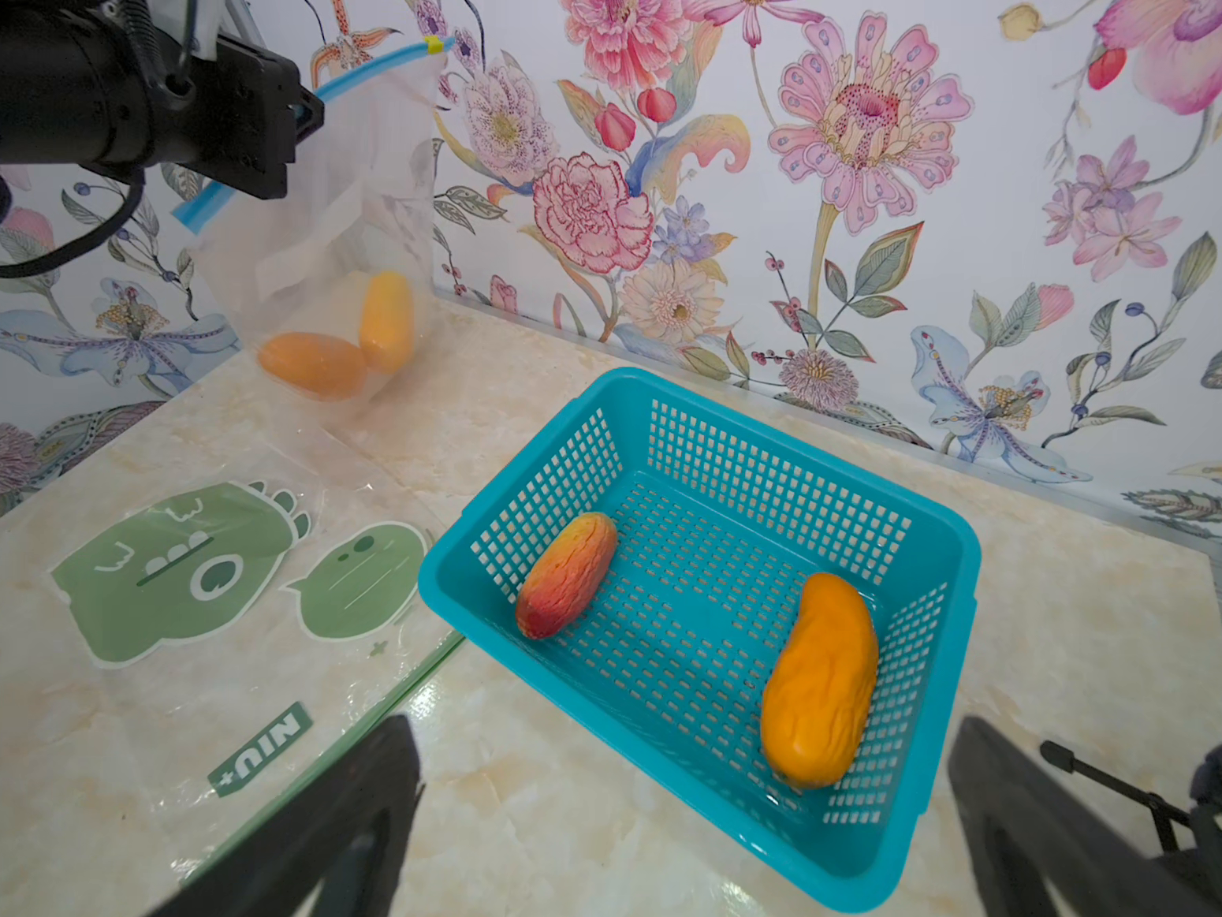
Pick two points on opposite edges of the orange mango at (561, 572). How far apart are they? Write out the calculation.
Real size ~ 5.3 cm
Edges: (539, 558), (594, 594)
Apparent size = sqrt((594 - 539)**2 + (594 - 558)**2) = 66 px
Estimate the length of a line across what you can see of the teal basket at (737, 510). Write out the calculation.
Real size ~ 26.3 cm
Edges: (631, 761), (852, 466)
Apparent size = sqrt((852 - 631)**2 + (761 - 466)**2) = 369 px
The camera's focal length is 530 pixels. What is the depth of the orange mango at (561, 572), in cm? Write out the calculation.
Distance from the camera = focal length * real size / apparent size = 530 * 5.3 / 66 = 42.6 cm
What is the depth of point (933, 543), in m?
0.419
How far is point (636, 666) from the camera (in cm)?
44.0
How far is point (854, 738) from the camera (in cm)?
35.8
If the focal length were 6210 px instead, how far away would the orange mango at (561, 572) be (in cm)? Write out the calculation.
Distance from the camera = focal length * real size / apparent size = 6210 * 5.3 / 66 = 498.7 cm
